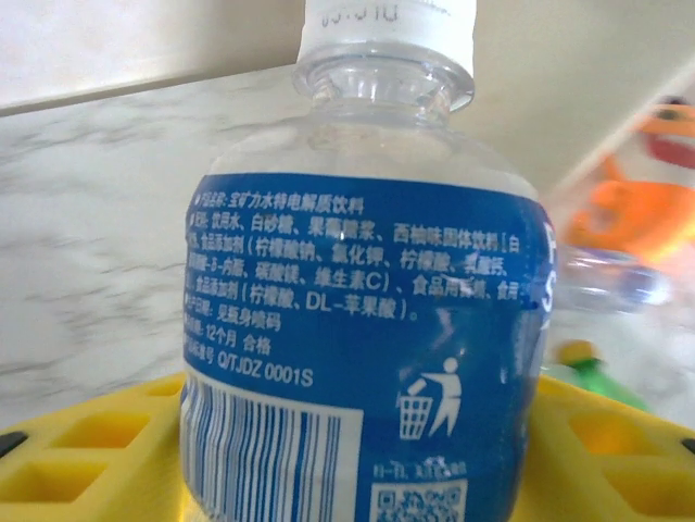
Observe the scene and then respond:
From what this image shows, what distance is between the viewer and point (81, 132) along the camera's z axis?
37.5 centimetres

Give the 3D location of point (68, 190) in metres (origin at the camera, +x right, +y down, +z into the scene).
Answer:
(-0.226, -0.056, 0.344)

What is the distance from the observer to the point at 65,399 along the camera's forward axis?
268 mm

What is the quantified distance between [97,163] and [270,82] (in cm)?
19.7

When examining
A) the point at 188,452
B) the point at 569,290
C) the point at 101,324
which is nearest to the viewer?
the point at 188,452

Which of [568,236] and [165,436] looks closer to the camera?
[165,436]

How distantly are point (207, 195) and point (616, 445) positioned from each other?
7.5 cm

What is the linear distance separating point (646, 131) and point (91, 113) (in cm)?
53.4

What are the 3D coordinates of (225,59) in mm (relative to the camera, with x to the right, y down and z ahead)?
(-128, -212, 448)

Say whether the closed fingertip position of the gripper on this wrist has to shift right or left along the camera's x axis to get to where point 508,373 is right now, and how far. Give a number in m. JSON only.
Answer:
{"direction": "right", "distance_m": 0.020}

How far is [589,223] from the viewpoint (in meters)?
0.411

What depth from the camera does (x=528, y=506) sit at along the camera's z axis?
0.222 ft

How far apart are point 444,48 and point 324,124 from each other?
24 millimetres

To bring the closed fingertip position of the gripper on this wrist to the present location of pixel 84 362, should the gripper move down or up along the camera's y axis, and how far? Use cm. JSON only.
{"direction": "down", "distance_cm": 3.9}

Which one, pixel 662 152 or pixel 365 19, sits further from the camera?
pixel 662 152

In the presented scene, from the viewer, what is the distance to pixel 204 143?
397 mm

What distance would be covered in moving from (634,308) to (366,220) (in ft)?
1.466

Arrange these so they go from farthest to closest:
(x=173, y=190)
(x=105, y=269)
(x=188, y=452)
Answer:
(x=173, y=190) > (x=105, y=269) > (x=188, y=452)

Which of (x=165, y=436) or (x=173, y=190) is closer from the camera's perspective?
(x=165, y=436)

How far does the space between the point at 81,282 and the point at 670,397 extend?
48.3 centimetres

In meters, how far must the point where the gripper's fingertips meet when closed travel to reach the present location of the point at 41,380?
0.269

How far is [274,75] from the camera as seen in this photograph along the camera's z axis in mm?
465

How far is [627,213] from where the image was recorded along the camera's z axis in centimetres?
40.9

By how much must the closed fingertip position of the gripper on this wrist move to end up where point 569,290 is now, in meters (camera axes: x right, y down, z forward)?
(0.208, 0.000, 0.299)

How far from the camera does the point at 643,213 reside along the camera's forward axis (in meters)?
0.402

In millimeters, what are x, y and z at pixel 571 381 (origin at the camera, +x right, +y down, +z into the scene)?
(170, 92, 318)

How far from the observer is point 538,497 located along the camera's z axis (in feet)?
0.211
